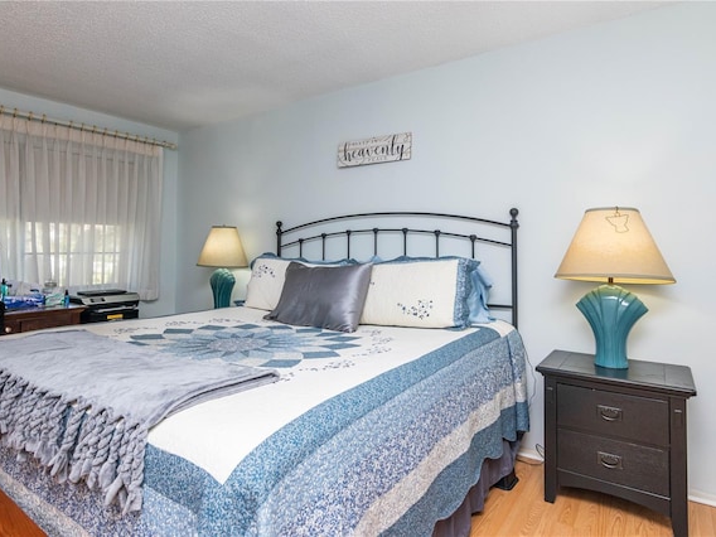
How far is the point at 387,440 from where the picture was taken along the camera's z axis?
3.61ft

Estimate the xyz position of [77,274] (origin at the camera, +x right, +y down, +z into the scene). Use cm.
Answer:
(-225, 5, 353)

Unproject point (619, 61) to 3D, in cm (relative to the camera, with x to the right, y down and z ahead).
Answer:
(129, -102, 216)

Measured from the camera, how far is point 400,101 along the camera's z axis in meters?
2.85

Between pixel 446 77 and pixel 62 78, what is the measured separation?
2.55 meters

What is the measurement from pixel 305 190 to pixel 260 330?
1.52m

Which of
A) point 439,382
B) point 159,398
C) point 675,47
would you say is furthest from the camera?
point 675,47

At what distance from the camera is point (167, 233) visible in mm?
4220

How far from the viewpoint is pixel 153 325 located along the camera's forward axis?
84.2 inches

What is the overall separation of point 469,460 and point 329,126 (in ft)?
7.96

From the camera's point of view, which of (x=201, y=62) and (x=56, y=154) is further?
(x=56, y=154)

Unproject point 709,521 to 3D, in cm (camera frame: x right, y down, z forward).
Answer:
(147, 106, 184)

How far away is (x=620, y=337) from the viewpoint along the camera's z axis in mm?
1901

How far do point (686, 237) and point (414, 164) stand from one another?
4.86ft

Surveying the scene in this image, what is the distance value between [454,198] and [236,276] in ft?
6.64

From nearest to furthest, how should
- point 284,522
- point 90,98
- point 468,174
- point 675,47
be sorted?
1. point 284,522
2. point 675,47
3. point 468,174
4. point 90,98

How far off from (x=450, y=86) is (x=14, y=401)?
8.42 ft

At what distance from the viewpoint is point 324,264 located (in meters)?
2.77

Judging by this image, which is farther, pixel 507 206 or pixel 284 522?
pixel 507 206

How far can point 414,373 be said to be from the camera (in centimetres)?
138

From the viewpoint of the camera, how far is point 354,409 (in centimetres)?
106

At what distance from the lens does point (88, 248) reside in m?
3.59

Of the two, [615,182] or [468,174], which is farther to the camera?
[468,174]
